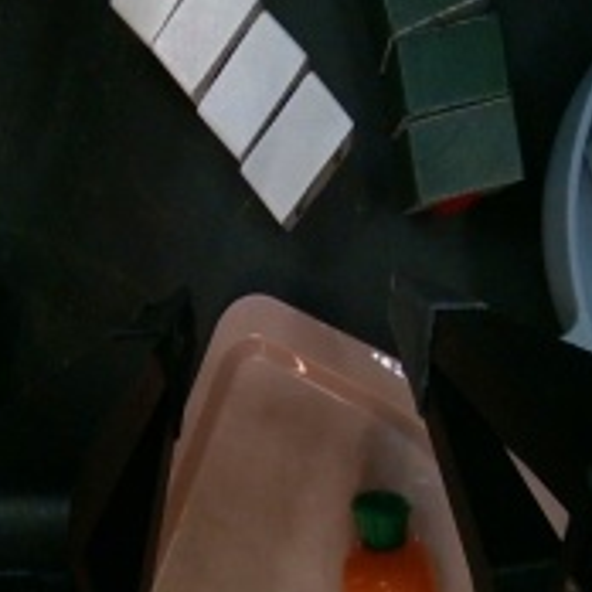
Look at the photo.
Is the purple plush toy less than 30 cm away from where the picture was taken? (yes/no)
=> not visible
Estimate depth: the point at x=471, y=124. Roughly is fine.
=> 18 cm
